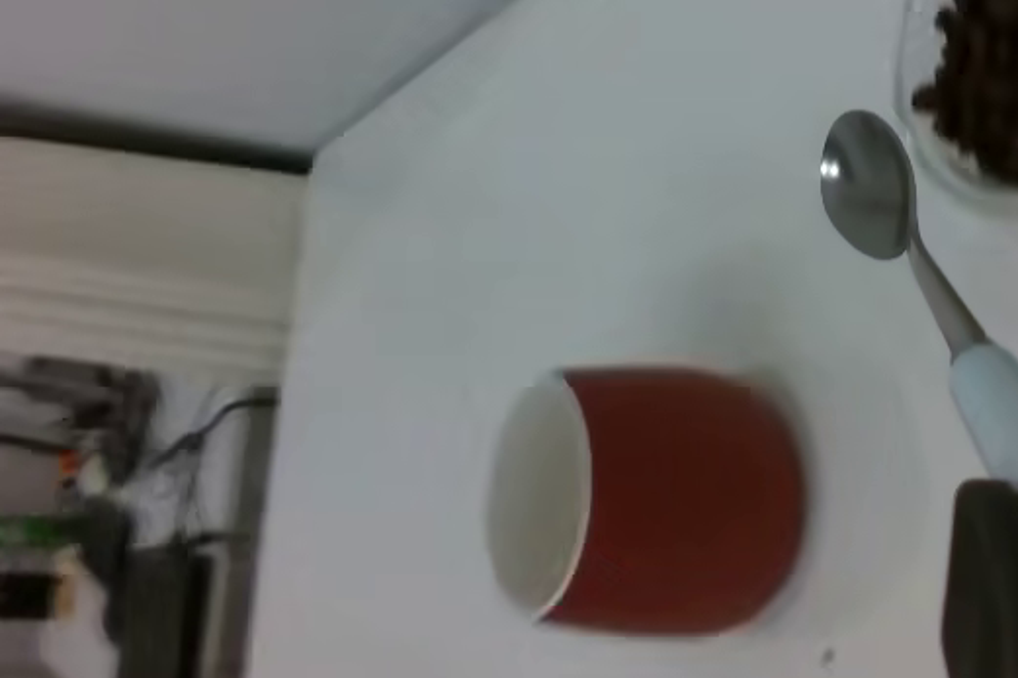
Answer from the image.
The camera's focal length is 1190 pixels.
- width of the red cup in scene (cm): 10.9
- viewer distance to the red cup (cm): 36.9
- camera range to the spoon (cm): 20.5
